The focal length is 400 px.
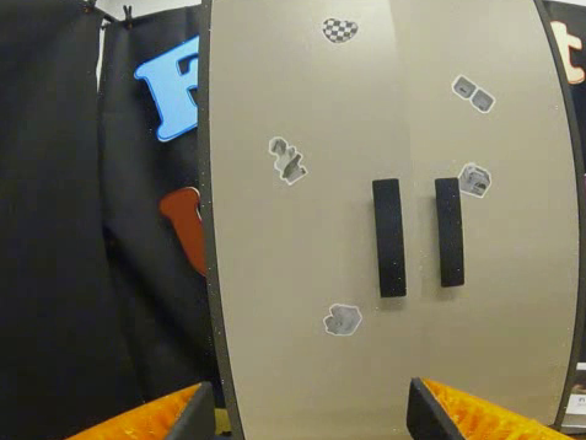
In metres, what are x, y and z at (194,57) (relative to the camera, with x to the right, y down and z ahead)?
(-0.337, -0.614, 1.202)

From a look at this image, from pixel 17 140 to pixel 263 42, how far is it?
0.783 m

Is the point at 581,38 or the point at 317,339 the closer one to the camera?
the point at 317,339

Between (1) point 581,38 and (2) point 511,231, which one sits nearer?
(2) point 511,231

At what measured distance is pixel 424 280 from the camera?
0.471 meters

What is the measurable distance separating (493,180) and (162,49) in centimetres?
120.6

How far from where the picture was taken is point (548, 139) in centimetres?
44.7

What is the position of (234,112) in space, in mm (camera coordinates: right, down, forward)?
(-78, -159, 499)

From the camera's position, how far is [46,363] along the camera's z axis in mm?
874

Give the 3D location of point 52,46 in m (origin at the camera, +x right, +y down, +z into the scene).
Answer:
(-0.733, -0.582, 0.919)

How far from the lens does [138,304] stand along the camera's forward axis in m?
1.258

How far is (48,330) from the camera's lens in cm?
91.3

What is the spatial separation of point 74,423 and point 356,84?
1.232 metres

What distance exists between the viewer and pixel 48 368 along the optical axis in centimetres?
87.6

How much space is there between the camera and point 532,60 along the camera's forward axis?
17.52 inches

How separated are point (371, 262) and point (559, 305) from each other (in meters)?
0.293

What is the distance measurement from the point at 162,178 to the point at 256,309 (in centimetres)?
90.6

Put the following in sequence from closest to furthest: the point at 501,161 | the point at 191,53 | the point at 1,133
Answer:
the point at 501,161 < the point at 1,133 < the point at 191,53

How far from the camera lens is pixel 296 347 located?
492mm

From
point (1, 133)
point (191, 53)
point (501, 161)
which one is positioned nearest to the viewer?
point (501, 161)

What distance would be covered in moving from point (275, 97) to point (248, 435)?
1.796ft

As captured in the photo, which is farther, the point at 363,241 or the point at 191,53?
the point at 191,53

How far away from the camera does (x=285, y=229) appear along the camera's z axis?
1.603ft
